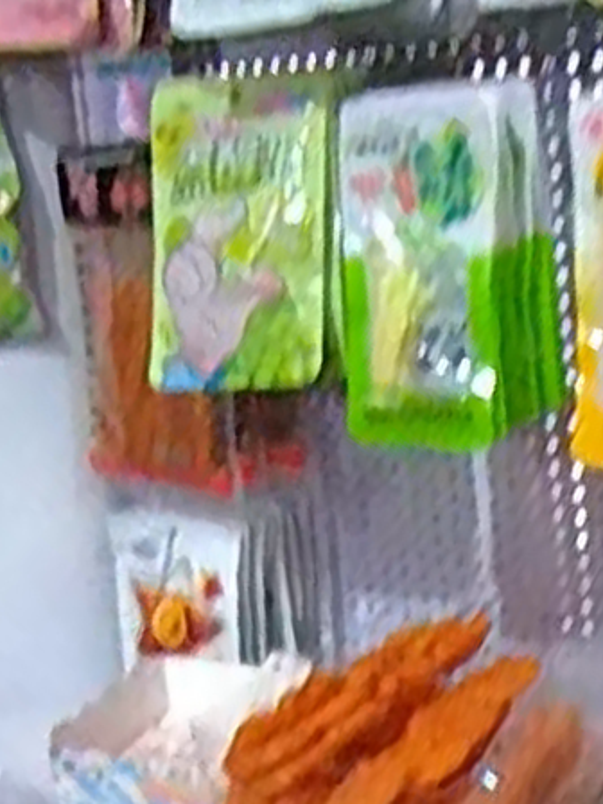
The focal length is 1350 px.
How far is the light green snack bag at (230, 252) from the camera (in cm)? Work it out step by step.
Opposite edges: (242, 80), (240, 392)
True size ≈ 17.1 cm
Size in pixels = √((242 − 240)² + (392 − 80)²) = 312 px
Distance = focal length × true size ÷ size in pixels = 1350 × 17.1 ÷ 312 = 74.0 cm
